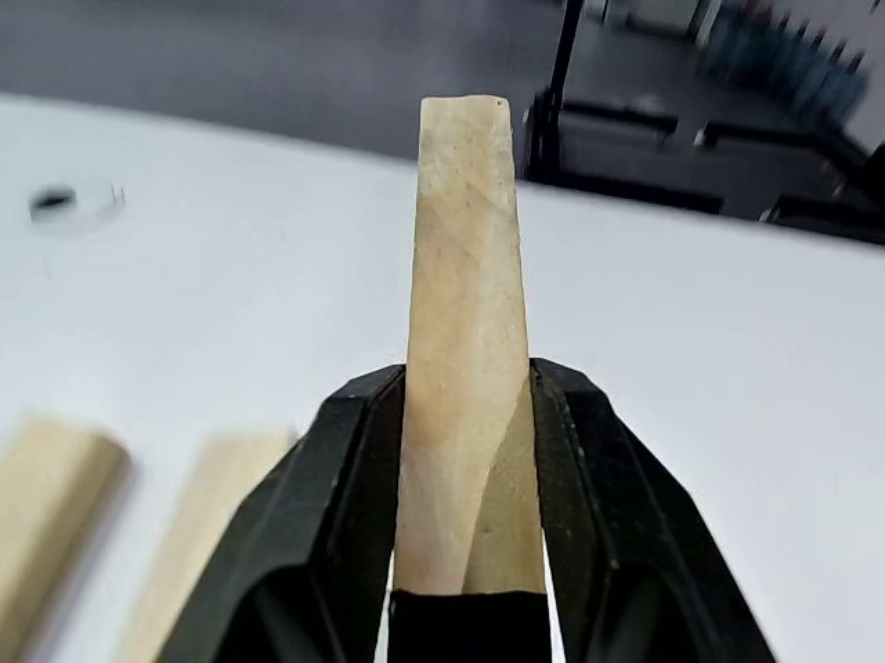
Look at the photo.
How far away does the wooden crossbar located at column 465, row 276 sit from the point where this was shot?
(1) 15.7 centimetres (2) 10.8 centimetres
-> (2) 10.8 centimetres
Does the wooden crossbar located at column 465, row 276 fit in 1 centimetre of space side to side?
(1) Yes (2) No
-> (2) No
